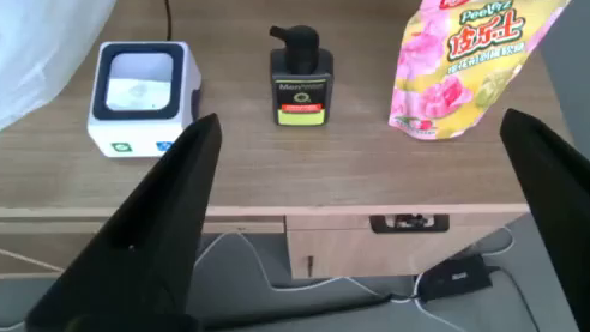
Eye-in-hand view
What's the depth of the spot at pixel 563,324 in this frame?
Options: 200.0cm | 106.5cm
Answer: 106.5cm
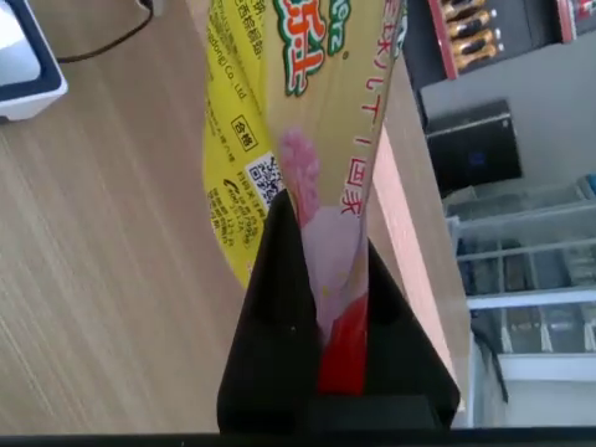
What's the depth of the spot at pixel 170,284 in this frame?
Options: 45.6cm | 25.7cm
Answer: 45.6cm
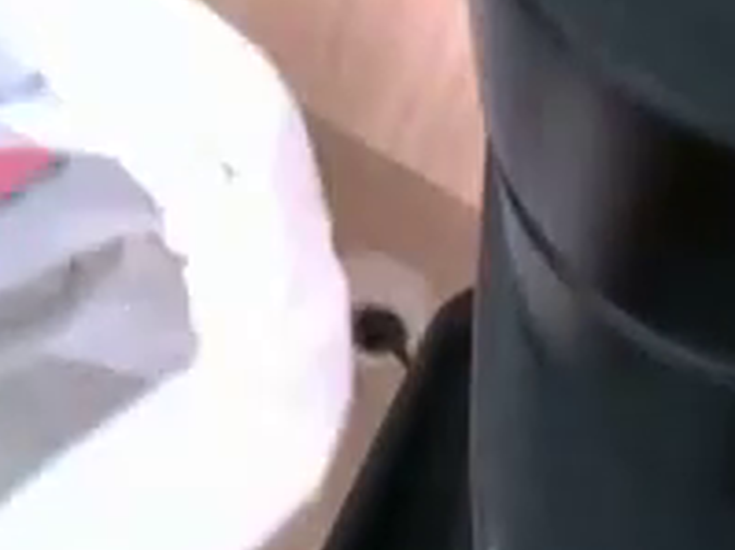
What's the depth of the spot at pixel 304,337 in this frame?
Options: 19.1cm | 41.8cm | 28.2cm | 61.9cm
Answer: 41.8cm
